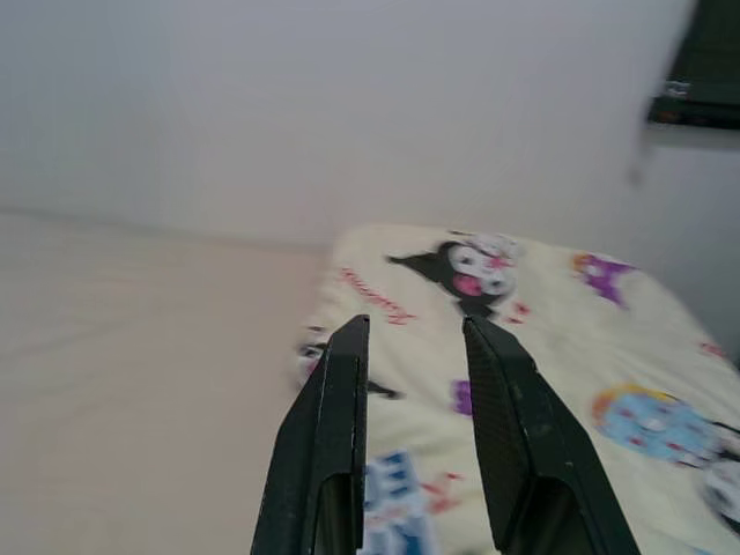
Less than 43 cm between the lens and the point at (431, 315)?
nope
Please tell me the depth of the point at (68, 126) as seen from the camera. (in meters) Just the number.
0.905
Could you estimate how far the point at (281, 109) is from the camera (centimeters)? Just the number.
86.3
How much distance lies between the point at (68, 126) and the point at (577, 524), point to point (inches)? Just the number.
42.9
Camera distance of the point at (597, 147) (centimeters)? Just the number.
86.4
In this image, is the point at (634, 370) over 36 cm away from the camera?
yep
